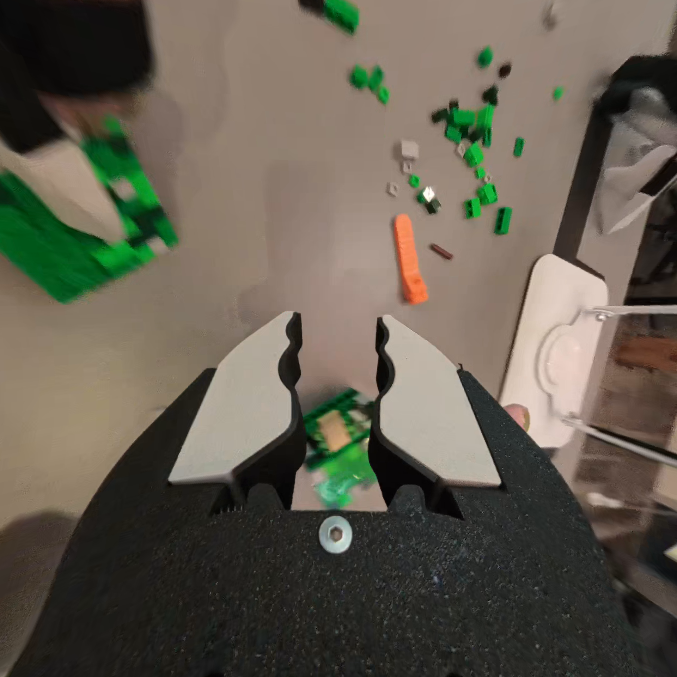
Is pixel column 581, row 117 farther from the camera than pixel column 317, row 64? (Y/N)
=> Y.
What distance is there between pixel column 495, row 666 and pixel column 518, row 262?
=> Approximately 33.9 centimeters.
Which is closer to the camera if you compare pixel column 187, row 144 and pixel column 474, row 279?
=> Pixel column 187, row 144.
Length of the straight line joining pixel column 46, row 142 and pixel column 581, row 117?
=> Approximately 46.6 centimeters.
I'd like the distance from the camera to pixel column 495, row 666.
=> Approximately 3.7 centimeters.
